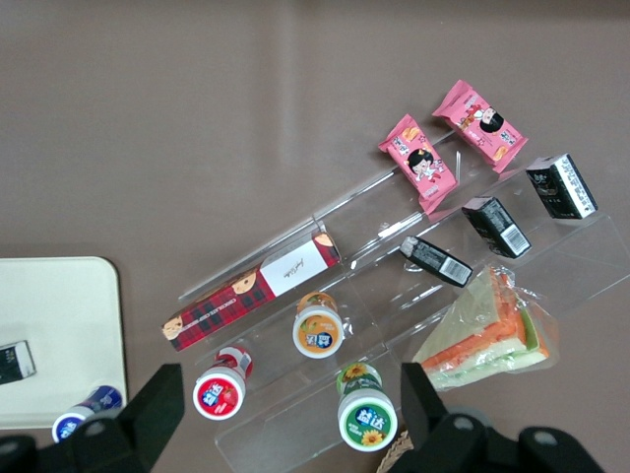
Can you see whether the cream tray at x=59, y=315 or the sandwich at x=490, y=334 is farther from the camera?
The cream tray.
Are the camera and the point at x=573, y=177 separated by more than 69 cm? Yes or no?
No.
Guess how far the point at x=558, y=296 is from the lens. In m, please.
0.434 m.
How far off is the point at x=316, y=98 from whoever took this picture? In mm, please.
549 mm.
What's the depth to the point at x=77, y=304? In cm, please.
57.5 cm.
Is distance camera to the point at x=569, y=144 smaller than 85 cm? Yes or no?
Yes.
